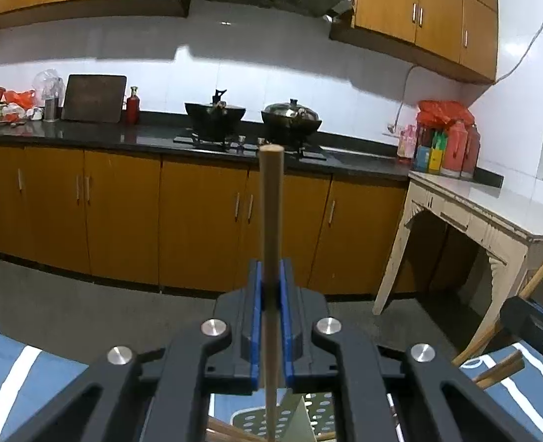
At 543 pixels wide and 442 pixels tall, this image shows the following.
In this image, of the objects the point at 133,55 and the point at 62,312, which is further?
the point at 133,55

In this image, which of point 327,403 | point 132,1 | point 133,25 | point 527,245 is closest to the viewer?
point 327,403

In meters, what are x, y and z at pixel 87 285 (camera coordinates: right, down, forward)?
(-0.980, 0.366, 1.391)

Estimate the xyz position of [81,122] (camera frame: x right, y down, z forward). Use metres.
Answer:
(-1.158, -0.573, 1.512)

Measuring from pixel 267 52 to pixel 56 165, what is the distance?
1323 millimetres

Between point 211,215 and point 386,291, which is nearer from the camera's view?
point 211,215

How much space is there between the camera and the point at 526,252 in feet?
2.175

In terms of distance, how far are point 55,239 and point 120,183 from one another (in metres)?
0.527

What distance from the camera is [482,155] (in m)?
1.671

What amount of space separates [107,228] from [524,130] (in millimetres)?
2369

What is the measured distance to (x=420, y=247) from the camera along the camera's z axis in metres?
1.582

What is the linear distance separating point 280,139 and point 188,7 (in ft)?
3.240

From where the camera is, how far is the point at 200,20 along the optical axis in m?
1.477

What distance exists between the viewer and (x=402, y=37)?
4.313ft

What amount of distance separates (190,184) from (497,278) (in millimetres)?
1244

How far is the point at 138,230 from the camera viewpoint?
1.329 metres

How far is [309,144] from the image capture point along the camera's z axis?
1.805 meters

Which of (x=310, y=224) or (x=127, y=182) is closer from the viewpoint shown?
(x=127, y=182)

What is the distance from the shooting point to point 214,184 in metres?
1.291

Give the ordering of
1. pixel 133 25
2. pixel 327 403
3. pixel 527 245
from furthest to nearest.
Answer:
pixel 133 25, pixel 527 245, pixel 327 403

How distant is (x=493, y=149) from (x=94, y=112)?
254.5cm

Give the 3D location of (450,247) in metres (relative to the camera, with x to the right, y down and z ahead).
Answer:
(1.089, 0.183, 1.623)

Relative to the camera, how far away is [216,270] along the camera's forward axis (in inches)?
57.84
